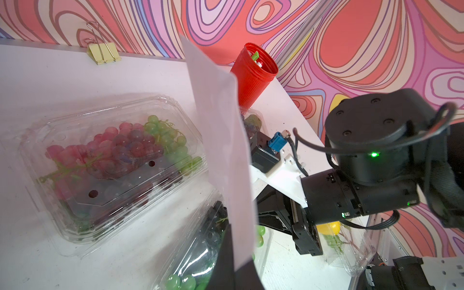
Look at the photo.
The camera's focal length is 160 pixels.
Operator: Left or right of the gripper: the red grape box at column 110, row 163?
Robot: Left
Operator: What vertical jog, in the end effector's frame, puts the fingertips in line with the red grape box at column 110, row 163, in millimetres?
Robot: Down by 37 mm
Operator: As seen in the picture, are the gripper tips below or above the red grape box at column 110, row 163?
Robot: Below
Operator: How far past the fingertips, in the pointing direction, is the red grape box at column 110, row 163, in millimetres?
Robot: About 123 mm
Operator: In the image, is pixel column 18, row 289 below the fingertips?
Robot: Yes
